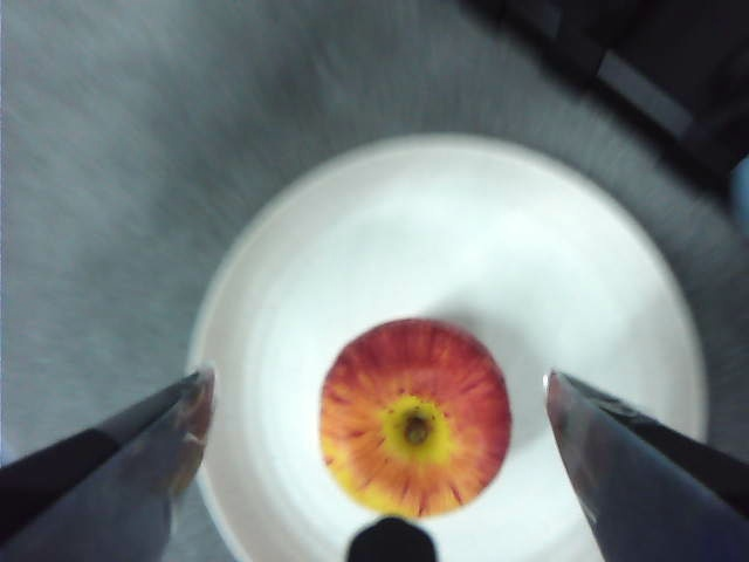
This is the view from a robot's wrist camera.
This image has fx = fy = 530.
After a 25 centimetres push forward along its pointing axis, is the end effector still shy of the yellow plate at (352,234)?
No.
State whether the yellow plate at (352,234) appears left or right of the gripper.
Left.
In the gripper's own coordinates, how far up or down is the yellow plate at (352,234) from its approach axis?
Up 0.5 centimetres.
